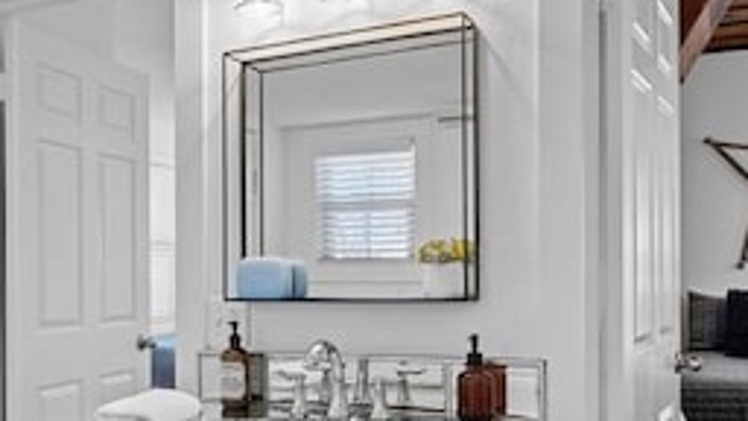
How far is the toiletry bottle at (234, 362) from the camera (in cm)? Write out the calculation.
Edge pixels: (234, 319), (234, 414)
True size ≈ 22.1 cm
Size in pixels = 414 - 319 = 95 px
Focal length ≈ 900 px
Distance from the camera = focal length * true size / size in pixels = 900 * 22.1 / 95 = 209.4 cm
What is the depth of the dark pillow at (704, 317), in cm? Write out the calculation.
Edge pixels: (704, 292), (704, 352)
True size ≈ 33.8 cm
Size in pixels = 352 - 292 = 60 px
Distance from the camera = focal length * true size / size in pixels = 900 * 33.8 / 60 = 507.0 cm
